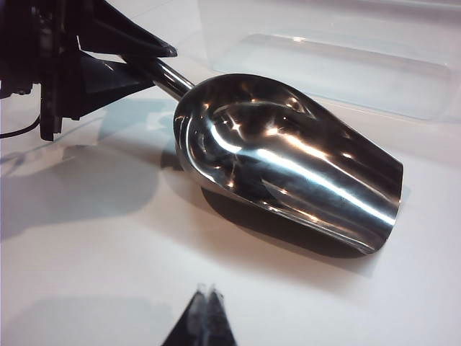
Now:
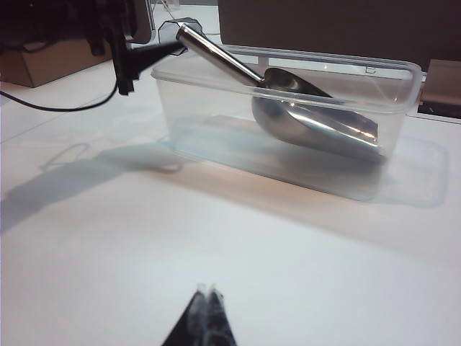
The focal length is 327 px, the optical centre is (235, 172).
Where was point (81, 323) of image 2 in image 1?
[124, 244]
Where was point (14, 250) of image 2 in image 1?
[52, 170]
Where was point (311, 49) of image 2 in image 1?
out of view
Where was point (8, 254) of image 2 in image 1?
[46, 173]
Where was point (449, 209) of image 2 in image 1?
out of view
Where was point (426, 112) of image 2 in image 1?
out of view
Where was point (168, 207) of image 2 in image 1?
hidden
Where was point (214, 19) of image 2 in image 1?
out of view
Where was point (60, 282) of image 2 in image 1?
[100, 203]
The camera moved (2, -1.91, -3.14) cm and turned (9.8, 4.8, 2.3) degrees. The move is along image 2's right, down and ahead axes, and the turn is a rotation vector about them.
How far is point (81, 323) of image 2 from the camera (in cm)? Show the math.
Match in image 1: (124, 244)
Lens distortion: small
Corrected for the turn = (124, 244) rotated by (-9.8, -4.8, -2.3) degrees = (89, 315)
Parallax in x = 89 - 81 = 8 px, too small to triangulate
Depth ~ 23.8 cm
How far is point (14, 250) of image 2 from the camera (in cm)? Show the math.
Match in image 1: (52, 170)
Lens distortion: small
Corrected for the turn = (52, 170) rotated by (-9.8, -4.8, -2.3) degrees = (12, 236)
Parallax in y = 236 - 250 = -14 px
Pixels from centre = 236 - 172 = 64 px
Depth = (focal length * move down - pixels from centre * move ahead) / parallax = (327 * (-1.91) - 64 * (-3.14)) / (-14) = (-624.57 - (-200.96)) / (-14) = -423.61 / (-14) = 30.3 cm
